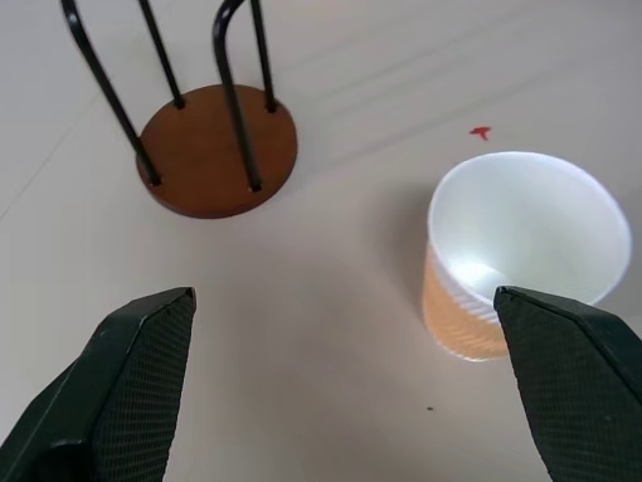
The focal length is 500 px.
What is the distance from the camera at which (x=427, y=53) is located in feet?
1.143

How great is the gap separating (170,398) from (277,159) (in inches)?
9.35

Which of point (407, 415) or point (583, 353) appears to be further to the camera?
point (407, 415)

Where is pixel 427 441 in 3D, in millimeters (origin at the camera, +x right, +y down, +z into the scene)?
(48, 92, 225)

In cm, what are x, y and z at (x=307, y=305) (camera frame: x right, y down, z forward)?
(-0.7, 3.5, 26.6)

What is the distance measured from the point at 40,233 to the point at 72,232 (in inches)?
0.86

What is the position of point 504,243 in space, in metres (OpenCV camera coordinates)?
(0.088, 0.001, 0.244)

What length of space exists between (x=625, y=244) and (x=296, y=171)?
179mm

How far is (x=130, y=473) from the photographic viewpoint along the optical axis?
0.066 meters

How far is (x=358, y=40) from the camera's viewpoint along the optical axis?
0.357m

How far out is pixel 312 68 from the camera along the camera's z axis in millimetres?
347

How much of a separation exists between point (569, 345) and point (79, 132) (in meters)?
0.340

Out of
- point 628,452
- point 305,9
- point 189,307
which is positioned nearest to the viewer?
point 628,452

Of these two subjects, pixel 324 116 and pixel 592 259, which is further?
pixel 324 116

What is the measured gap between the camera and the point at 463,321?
0.211m

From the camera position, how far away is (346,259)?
0.277 m

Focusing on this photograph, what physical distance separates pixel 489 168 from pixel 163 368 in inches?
6.73

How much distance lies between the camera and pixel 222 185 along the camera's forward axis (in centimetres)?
30.1

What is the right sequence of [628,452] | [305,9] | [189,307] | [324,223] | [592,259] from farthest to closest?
[305,9] > [324,223] > [592,259] > [189,307] > [628,452]

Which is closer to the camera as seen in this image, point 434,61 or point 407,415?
point 407,415

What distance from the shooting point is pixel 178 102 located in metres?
0.329

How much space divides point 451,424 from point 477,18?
0.922ft

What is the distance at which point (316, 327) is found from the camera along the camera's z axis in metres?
0.258
